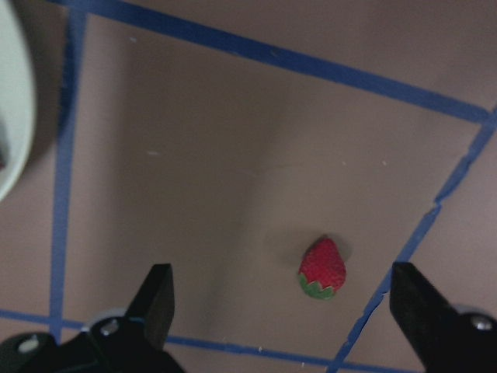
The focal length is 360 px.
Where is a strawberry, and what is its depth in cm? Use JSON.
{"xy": [321, 271], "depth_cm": 23.5}
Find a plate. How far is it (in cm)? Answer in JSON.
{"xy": [18, 100], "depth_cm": 17.8}
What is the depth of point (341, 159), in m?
0.22
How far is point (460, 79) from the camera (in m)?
0.20
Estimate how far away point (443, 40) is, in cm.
19.0
